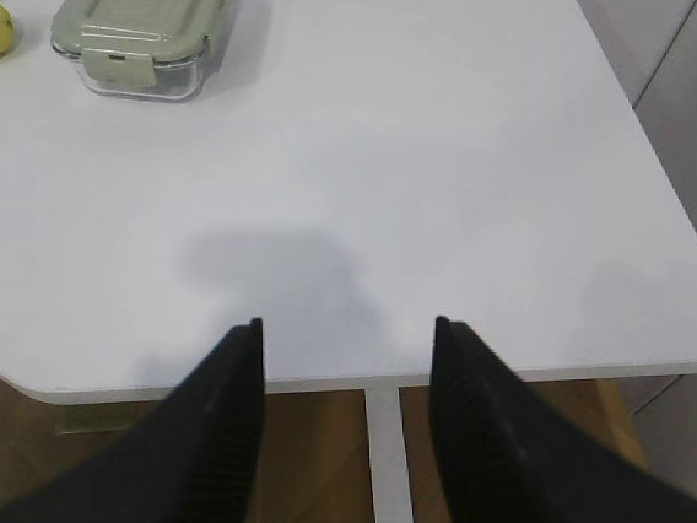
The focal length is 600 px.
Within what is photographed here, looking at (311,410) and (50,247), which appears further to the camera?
(311,410)

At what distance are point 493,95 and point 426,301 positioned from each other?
19.6 centimetres

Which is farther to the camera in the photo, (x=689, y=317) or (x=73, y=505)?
(x=689, y=317)

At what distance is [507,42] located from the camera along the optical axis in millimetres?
495

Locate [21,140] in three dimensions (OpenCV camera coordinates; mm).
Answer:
(-217, -81, 402)

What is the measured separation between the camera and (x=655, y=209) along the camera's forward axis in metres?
0.40

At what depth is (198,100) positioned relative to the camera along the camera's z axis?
434 millimetres

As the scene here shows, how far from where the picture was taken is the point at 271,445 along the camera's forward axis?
115.4 cm

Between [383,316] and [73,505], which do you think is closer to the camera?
[73,505]

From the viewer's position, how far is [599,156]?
1.394 ft

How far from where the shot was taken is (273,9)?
50.5 cm

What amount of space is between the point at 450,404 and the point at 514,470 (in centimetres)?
3.4

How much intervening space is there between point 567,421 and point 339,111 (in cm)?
37.9

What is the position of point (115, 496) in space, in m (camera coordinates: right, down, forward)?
(-0.025, 0.025, 0.067)

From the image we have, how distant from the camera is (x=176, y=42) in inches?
15.14

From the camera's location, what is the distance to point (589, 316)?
0.35m

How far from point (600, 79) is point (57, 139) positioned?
40.6 centimetres

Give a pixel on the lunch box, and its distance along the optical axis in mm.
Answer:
(145,26), 388 mm
